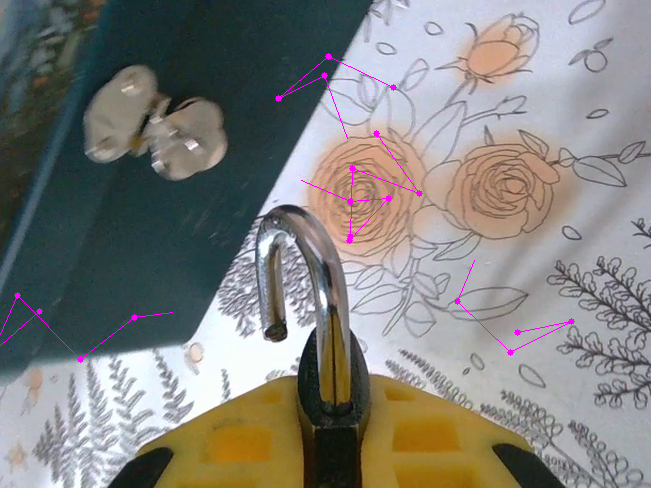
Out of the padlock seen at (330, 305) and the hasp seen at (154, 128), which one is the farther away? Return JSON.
{"result": "hasp"}
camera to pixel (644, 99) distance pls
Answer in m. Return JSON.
{"result_m": 0.097}
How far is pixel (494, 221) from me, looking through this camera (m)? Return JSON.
{"result_m": 0.112}
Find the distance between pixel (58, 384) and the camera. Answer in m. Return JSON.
{"result_m": 0.213}
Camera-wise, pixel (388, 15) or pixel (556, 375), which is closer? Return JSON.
{"result": "pixel (556, 375)"}
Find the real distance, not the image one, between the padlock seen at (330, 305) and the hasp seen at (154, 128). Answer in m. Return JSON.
{"result_m": 0.067}
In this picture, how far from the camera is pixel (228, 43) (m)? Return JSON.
{"result_m": 0.111}
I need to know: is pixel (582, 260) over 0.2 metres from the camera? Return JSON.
{"result": false}
